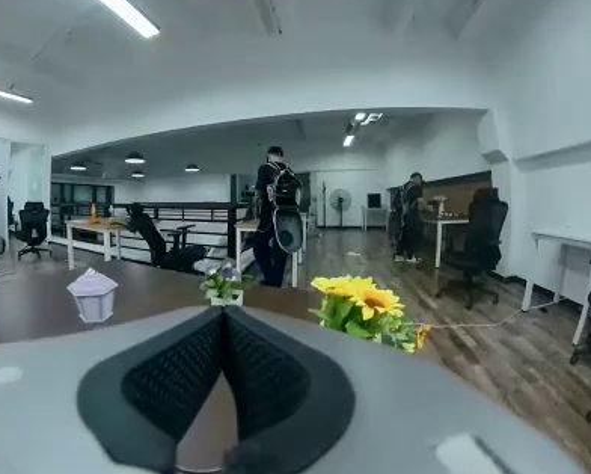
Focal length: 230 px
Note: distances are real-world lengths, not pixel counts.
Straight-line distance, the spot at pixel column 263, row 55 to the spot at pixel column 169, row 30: 4.6 ft.
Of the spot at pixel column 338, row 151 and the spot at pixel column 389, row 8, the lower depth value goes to the spot at pixel column 389, row 8.
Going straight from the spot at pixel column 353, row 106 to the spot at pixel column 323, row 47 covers 2.9 ft.
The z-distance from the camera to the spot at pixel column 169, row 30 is 6.5 ft.
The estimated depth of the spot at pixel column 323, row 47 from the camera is 7.7 ft.
